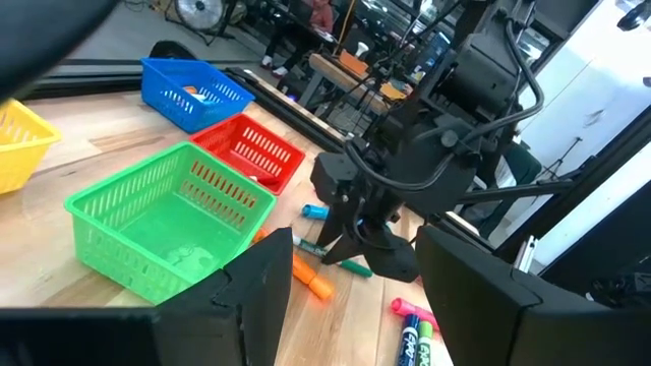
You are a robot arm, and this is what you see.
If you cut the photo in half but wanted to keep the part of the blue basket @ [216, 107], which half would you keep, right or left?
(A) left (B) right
(A) left
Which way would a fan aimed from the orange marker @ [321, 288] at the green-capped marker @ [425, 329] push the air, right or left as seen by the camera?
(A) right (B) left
(A) right
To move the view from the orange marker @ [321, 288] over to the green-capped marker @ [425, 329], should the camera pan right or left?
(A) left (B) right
(B) right
